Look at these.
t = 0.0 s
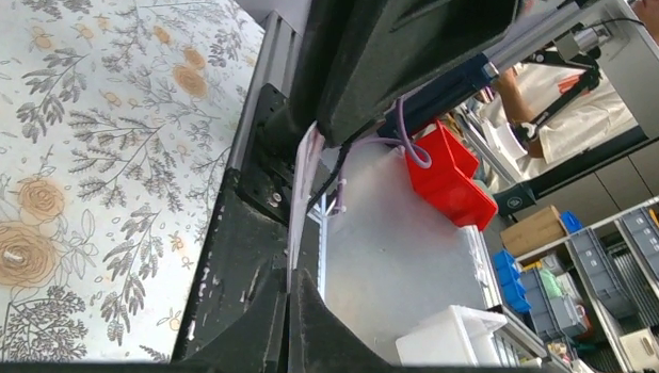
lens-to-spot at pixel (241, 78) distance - 0.535m
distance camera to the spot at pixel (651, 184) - 3.942m
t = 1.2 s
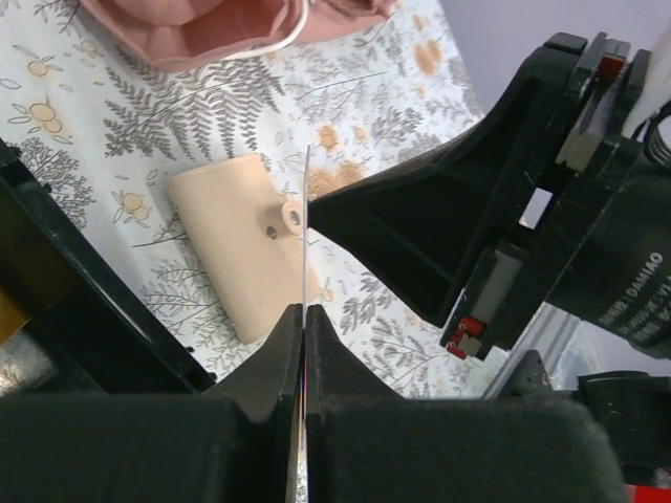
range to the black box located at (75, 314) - 0.162m
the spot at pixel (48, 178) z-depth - 0.211m
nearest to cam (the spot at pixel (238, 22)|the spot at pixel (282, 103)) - the spot at pixel (238, 22)
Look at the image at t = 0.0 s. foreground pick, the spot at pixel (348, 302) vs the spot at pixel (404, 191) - the spot at pixel (348, 302)
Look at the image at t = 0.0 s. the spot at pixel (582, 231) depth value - 3.893m
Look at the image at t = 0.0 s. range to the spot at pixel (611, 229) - 3.803m
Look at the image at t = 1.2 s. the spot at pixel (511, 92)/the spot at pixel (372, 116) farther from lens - the spot at pixel (372, 116)
